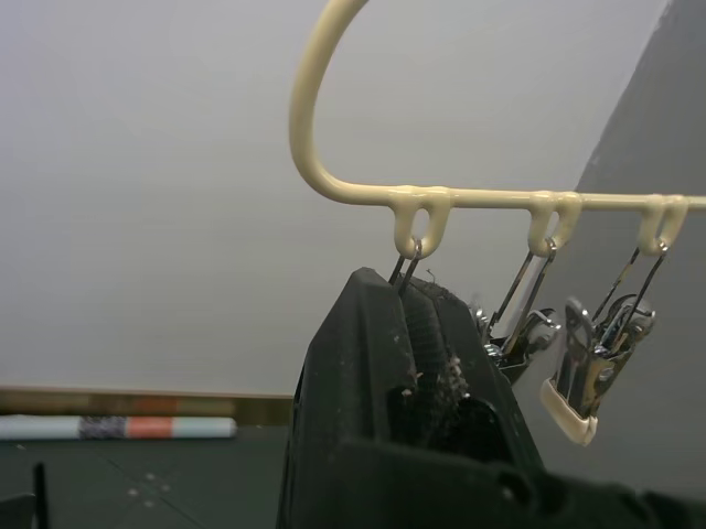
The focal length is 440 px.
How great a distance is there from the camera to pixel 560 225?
132 mm

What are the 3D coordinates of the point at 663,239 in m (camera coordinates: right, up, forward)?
(0.117, 0.010, 0.162)

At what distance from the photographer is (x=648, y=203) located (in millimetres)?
146

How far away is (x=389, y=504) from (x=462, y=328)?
0.037 m

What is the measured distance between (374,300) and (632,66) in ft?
3.290

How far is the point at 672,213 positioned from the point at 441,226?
0.105m

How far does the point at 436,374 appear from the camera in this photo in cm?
6.8

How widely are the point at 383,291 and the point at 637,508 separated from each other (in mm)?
48

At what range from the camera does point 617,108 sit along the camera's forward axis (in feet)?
2.850

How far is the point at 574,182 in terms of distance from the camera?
906mm

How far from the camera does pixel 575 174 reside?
0.898 metres

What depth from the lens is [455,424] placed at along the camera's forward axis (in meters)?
0.064

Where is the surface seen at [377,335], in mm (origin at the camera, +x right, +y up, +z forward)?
(3, -11, 70)

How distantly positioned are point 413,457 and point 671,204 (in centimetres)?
15.1

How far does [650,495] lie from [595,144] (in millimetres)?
990

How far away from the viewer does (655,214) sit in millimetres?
152

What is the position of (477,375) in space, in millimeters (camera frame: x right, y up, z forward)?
(19, -17, 67)

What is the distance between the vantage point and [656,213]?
15.1 cm
